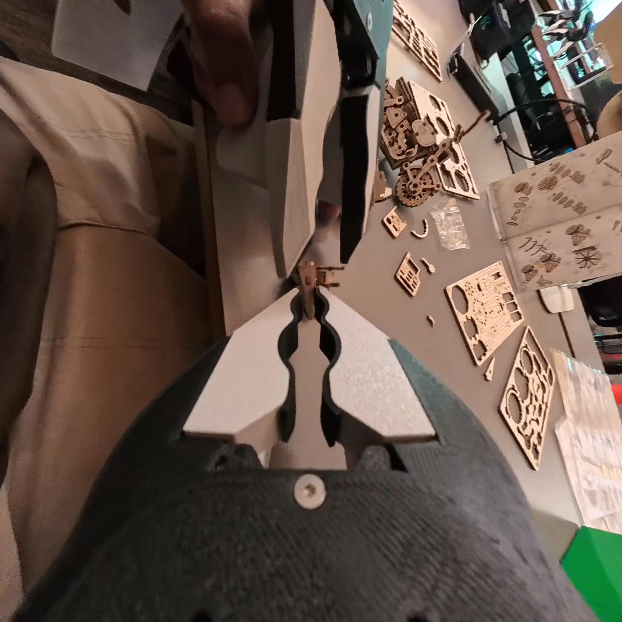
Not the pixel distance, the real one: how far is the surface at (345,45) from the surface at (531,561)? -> 191 mm
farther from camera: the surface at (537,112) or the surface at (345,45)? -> The surface at (537,112)
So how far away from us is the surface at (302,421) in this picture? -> 159 mm
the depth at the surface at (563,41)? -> 1403 mm
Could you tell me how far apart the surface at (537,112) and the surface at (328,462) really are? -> 2193 mm
